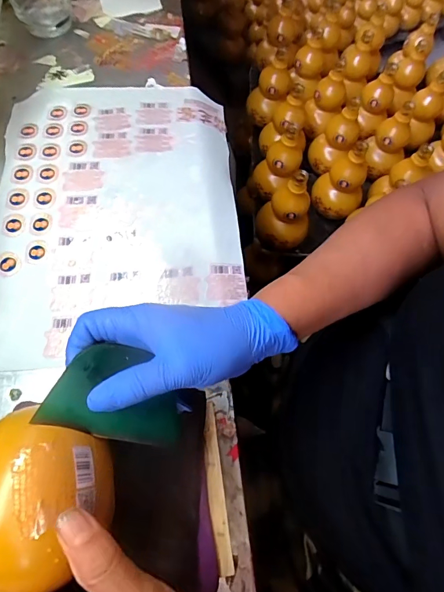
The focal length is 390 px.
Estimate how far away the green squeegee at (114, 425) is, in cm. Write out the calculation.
Edges: (38, 407), (178, 436)
True size ≈ 9.4 cm
Apparent size = √((178 - 38)² + (436 - 407)²) = 143 px
Depth = focal length · true size / apparent size = 390 · 9.4 / 143 = 25.6 cm
